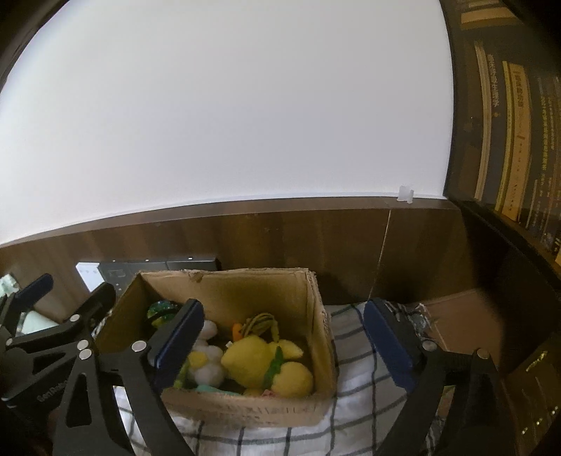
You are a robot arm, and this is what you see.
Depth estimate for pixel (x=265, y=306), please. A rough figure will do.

11 inches.

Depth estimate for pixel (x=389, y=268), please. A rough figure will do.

12 inches.

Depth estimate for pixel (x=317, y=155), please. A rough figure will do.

11 inches.

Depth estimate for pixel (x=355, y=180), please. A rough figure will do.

11 inches.

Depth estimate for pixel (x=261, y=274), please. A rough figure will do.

10 inches.

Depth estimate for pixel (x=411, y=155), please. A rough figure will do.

10 inches.

